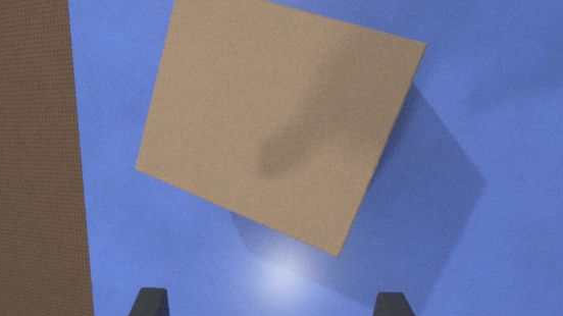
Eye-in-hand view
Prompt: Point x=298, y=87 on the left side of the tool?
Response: no

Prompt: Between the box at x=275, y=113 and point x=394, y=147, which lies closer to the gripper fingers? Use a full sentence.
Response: Measured against the box and point x=394, y=147, the gripper tips sit closer to the box.

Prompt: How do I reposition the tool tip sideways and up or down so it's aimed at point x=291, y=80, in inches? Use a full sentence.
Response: Getting the TCP in line with point x=291, y=80 takes 0.4 in right and 2.5 in up.

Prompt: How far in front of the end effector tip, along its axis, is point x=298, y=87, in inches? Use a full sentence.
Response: The approach depth from the fingertips to point x=298, y=87 is about 2.8 in.

